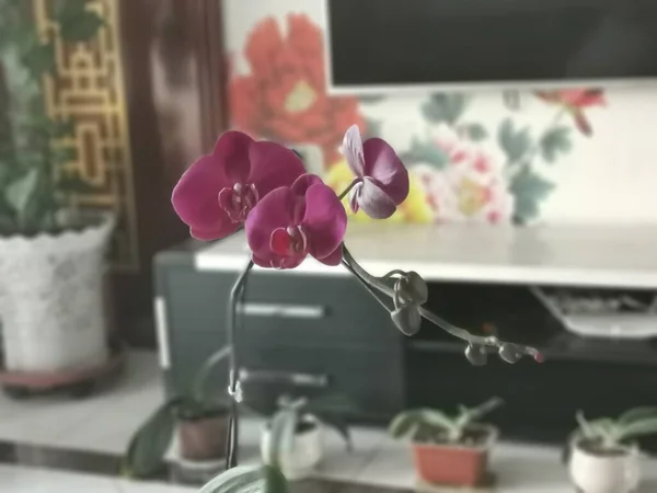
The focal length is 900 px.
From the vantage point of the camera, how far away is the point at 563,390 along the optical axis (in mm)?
2041

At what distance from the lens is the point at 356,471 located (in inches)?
77.6

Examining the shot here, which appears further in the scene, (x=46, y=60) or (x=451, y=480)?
(x=46, y=60)

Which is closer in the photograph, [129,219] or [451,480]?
[451,480]

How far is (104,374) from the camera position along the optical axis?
251cm

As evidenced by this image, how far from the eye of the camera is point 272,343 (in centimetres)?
215

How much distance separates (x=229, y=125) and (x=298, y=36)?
1.08ft

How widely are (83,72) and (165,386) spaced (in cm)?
99

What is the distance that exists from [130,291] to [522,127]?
1279 mm

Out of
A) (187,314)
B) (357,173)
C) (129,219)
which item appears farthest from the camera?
(129,219)

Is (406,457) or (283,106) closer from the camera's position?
(406,457)

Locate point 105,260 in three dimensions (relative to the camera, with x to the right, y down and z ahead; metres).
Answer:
(-0.66, 0.04, 2.68)

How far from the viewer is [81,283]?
94.9 inches

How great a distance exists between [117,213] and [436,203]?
97 centimetres

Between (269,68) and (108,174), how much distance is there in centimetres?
61

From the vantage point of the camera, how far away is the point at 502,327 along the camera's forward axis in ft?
6.87

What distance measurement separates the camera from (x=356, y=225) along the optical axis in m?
2.43

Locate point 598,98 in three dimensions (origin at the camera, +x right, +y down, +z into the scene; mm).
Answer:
(666, -366, 2221)

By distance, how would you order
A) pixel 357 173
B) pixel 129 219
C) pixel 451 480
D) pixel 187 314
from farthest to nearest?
pixel 129 219 > pixel 187 314 > pixel 451 480 > pixel 357 173

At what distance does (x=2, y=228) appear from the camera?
7.77 ft

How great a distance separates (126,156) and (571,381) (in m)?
1.42

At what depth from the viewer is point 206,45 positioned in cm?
248

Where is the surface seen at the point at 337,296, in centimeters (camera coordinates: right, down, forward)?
(2, 11, 205)
